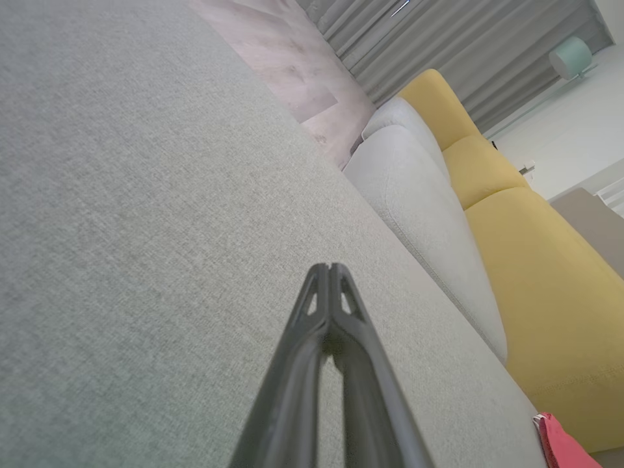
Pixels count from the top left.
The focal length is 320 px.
Question: Roughly how far is the garment near <565, 445> from pixel <500, 24> in the actual scene (cm)?
Answer: About 360.2 centimeters

Question: Of pixel <574, 303> and the garment near <565, 445>, which has the smaller depth?
Answer: The garment near <565, 445>

Question: please estimate depth for pixel <408, 159>
(in cm)
Answer: About 100.6 centimeters

Question: Depth reading at pixel <80, 191> (cm)?
Answer: About 14.9 centimeters

Question: How much farther than pixel <30, 404> is pixel <457, 49> from the camera (cm)?
Answer: About 294.3 centimeters

